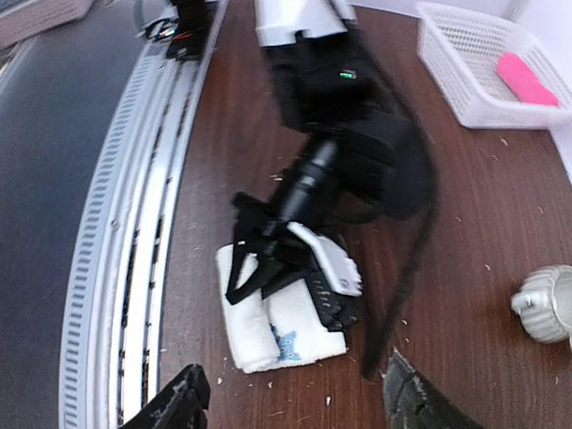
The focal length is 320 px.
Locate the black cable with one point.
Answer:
[412, 257]

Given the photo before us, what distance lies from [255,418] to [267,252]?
183mm

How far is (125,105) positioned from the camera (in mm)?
427

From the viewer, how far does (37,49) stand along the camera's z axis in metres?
0.488

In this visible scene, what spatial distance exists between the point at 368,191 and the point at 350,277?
2.88 inches

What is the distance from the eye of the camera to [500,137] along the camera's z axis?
467 millimetres

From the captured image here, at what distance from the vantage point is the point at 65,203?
14.07 inches

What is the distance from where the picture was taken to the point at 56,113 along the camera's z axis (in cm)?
41.7

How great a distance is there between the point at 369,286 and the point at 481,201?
0.228m

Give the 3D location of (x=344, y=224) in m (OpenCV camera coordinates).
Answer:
(0.071, 0.012, 0.379)

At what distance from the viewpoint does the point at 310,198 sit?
275 mm

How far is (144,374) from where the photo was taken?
294 mm

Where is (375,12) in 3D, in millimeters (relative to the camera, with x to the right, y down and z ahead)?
(197, -450, 587)

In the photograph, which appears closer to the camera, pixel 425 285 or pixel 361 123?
pixel 361 123

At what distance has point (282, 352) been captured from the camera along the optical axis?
302mm

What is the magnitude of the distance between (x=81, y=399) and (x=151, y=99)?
1.386ft

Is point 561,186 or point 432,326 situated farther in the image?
point 561,186
